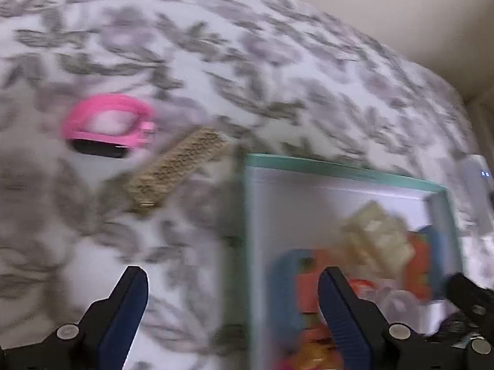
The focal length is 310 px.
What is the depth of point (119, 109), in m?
0.220
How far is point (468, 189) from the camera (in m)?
0.324
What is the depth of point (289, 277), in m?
0.187
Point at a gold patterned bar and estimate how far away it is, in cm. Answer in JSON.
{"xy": [178, 170], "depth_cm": 20.0}
